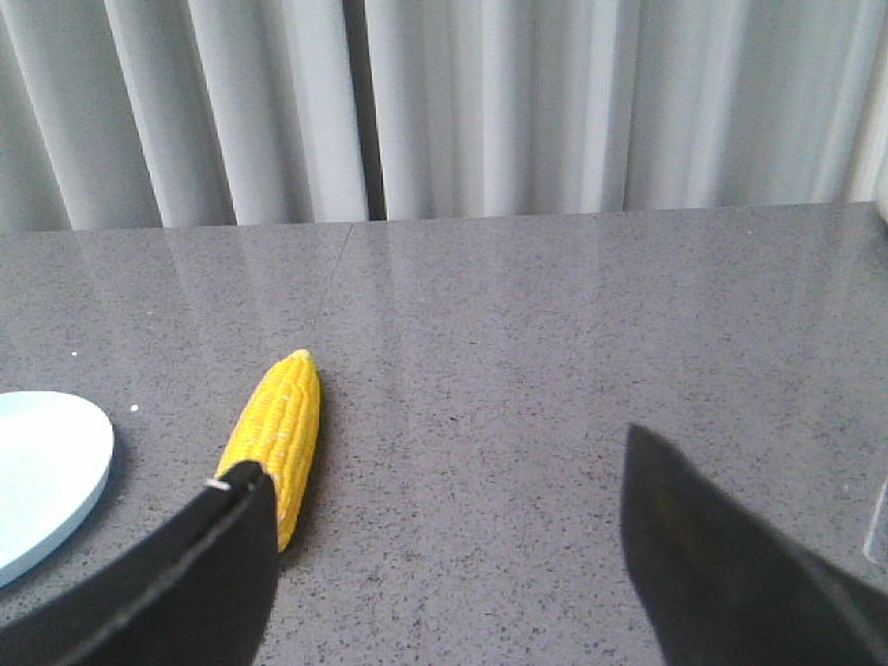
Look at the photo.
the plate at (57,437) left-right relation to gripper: Left.
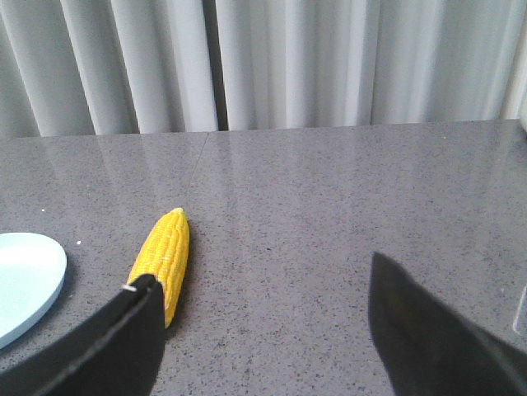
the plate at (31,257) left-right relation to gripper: Left.
